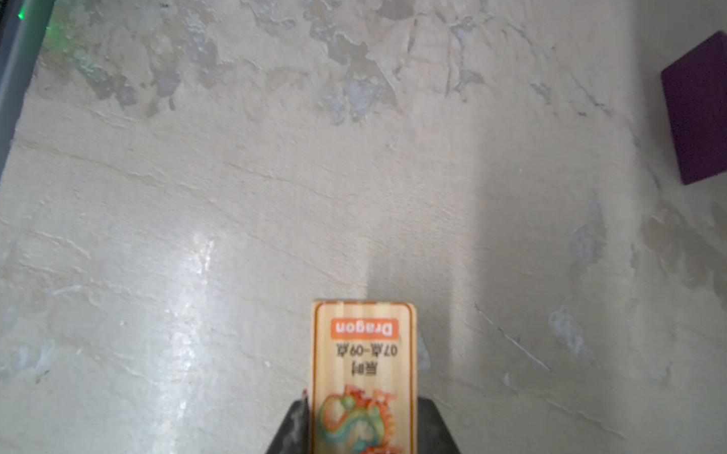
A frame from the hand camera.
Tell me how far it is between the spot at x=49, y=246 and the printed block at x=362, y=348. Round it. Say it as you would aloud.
fourteen centimetres
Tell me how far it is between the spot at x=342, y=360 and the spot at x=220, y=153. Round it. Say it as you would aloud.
eleven centimetres
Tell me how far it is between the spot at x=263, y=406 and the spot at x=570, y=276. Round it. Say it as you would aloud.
fourteen centimetres
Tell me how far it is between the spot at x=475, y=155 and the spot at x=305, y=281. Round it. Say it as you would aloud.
nine centimetres
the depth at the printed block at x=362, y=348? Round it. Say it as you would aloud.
nine centimetres
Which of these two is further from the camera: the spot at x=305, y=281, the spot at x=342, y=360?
the spot at x=305, y=281
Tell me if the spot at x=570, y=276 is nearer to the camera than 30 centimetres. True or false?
true
